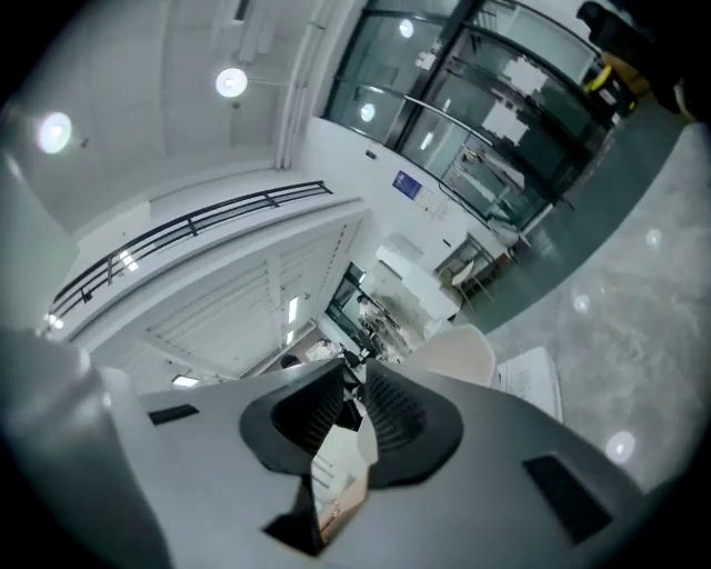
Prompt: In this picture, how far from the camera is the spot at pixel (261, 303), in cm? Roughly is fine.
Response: ~253 centimetres

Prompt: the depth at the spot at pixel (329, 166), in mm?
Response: ~2495 millimetres

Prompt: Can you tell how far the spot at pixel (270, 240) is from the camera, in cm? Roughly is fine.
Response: ~153 centimetres

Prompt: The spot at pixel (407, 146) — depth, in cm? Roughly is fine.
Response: ~184 centimetres

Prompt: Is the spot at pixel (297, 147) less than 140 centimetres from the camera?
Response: nope

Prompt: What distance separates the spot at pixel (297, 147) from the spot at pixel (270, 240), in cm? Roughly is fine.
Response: ~239 centimetres

